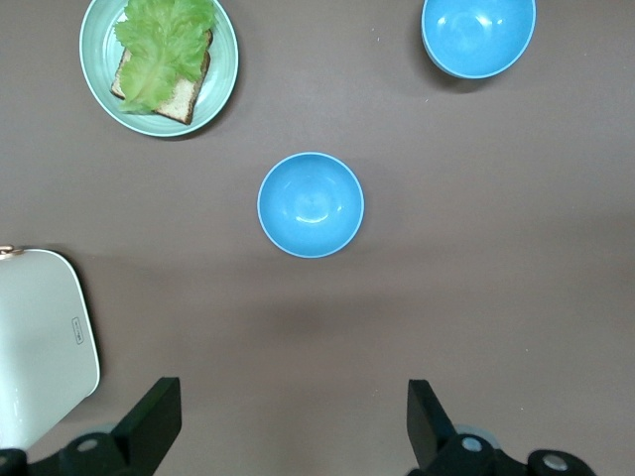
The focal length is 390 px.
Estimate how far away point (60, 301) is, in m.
0.499
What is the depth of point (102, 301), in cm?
56.4
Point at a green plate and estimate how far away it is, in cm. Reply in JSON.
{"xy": [100, 49], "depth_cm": 49.1}
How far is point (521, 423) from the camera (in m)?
0.597
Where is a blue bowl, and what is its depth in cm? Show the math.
Position in the image: (310, 195)
Endpoints: (257, 204), (363, 204)
Apparent span = 363 − 257 = 106 px
True span ≈ 13.6 cm
Depth = focal length × true span / apparent span = 390 × 13.6 / 106 = 50.0 cm
